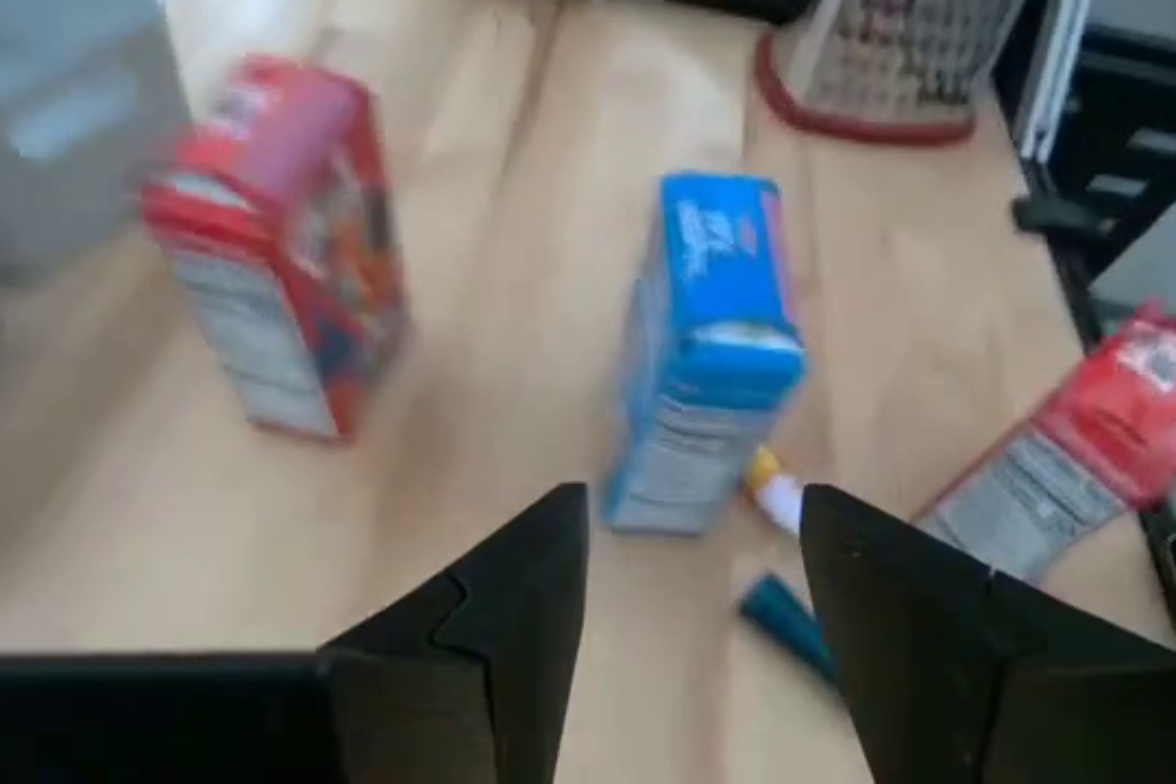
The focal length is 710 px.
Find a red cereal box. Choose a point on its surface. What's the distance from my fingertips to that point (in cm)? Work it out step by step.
Where the fingertips would meet: at (700, 521), depth ≈ 11.0 cm
Red cereal box: at (264, 203), depth ≈ 19.3 cm
Ahead = object depth - fingertip depth = 19.3 - 11.0 = 8.3 cm
Right of the fingertips ≈ -11.2 cm
Down from the fingertips ≈ -7.3 cm
Straight-line distance = √(ahead² + right² + down²) = √(8.3² + (-11.2)² + (-7.3)²) = 15.7 cm
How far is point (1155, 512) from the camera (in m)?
0.33
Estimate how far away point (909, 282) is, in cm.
39.9
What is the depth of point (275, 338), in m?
0.23
